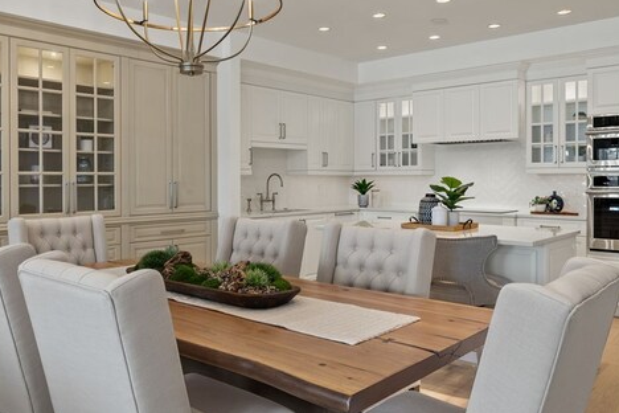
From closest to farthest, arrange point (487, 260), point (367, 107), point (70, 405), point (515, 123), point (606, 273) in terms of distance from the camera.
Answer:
point (606, 273) < point (70, 405) < point (487, 260) < point (515, 123) < point (367, 107)

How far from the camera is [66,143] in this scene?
390 centimetres

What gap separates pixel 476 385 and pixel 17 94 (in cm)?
366

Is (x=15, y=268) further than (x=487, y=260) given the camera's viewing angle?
No

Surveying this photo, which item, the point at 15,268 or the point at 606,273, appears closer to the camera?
the point at 606,273

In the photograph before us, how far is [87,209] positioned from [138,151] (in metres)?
0.64

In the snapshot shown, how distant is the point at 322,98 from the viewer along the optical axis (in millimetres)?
6286

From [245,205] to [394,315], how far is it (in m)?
4.02

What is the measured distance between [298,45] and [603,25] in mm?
2830

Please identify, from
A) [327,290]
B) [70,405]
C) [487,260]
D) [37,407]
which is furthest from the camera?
[487,260]

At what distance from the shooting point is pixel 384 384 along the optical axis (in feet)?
4.41

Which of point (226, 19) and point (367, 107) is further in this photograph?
point (367, 107)

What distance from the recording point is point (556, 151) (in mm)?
5390

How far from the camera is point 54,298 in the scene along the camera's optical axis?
132 cm

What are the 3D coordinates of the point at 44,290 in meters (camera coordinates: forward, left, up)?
(1.35, 0.68, -0.22)

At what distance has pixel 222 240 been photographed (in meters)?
3.15

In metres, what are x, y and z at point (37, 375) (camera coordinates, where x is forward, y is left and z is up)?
(1.73, 0.89, -0.55)

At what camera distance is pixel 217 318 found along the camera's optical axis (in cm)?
188

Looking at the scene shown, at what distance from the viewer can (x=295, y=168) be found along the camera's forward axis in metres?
6.25

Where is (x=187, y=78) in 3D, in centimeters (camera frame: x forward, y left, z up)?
(471, 110, 115)

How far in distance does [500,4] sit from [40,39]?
358 cm

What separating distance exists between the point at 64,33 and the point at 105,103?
0.60m

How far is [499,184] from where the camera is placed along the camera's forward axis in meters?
6.01
